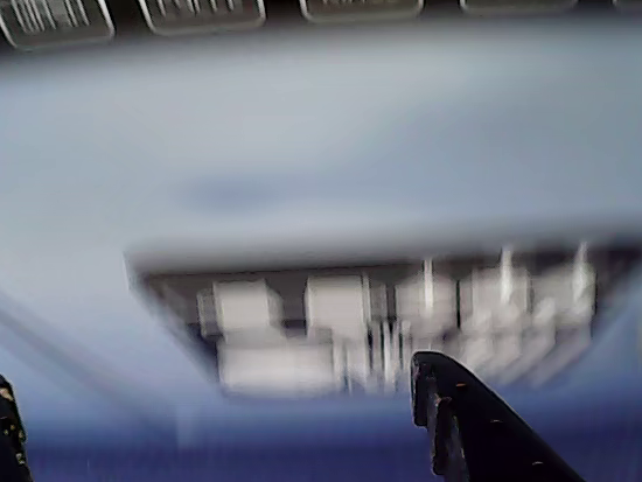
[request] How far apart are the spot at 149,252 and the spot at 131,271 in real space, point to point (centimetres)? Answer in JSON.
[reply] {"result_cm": 1.8}
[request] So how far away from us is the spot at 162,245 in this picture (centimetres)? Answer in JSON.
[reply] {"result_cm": 29.7}
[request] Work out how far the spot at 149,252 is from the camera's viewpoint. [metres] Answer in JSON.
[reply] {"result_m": 0.301}
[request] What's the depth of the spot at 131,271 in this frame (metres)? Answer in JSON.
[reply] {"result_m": 0.314}
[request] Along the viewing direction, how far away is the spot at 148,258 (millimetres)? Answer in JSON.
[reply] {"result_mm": 305}
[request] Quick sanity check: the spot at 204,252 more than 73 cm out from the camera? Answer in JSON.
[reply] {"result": false}
